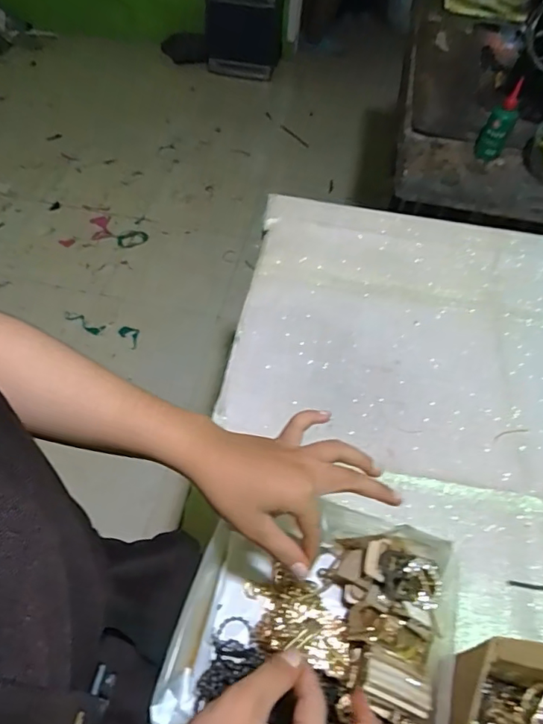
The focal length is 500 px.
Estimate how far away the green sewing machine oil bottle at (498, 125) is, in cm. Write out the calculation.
Edges: (522, 77), (481, 161)
True size ≈ 15.1 cm
Apparent size = √((522 - 481)² + (161 - 77)²) = 93 px
Distance = focal length · true size / apparent size = 500 · 15.1 / 93 = 81.2 cm
